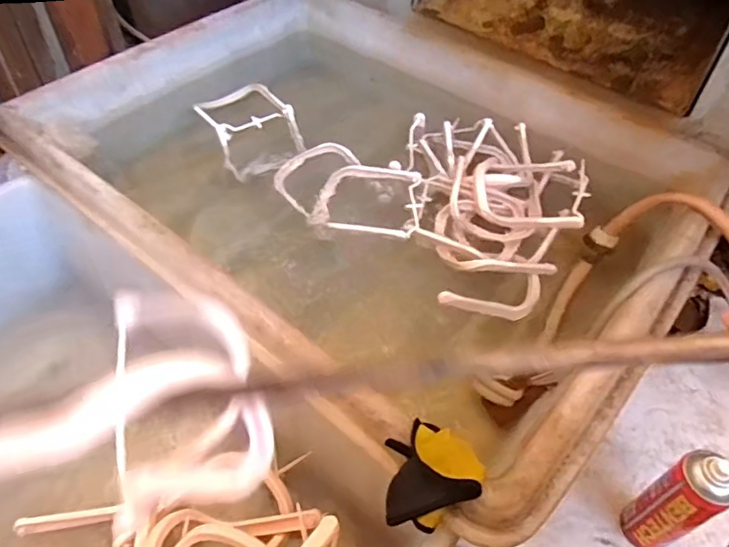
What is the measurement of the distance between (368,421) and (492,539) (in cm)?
17.2

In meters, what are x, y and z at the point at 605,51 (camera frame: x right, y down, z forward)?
(0.491, -0.451, 1.080)

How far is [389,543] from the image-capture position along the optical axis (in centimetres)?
74.5

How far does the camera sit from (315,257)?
0.89 metres

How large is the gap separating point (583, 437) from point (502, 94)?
77.7 cm

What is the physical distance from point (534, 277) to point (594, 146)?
0.38m

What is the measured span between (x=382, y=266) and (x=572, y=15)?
2.328ft

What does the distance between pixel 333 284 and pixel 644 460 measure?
557mm

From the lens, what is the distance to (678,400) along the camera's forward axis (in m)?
0.89

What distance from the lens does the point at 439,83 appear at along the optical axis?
1.26 metres

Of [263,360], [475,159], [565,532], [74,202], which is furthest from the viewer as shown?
[475,159]

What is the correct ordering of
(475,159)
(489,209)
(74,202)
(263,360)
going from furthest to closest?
(475,159), (489,209), (74,202), (263,360)

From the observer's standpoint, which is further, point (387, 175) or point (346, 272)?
point (387, 175)

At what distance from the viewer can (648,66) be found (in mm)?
1044

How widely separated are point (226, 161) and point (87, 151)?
0.824ft

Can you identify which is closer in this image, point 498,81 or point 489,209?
point 489,209

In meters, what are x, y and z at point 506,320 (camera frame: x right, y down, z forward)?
(0.224, 0.073, 0.849)

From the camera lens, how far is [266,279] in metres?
0.84

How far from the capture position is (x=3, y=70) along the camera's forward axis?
109.5 centimetres

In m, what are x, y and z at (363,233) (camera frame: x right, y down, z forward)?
(-0.002, -0.068, 0.927)

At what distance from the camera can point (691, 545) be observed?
759 millimetres

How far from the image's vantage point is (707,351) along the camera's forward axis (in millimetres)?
273

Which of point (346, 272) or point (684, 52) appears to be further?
point (684, 52)
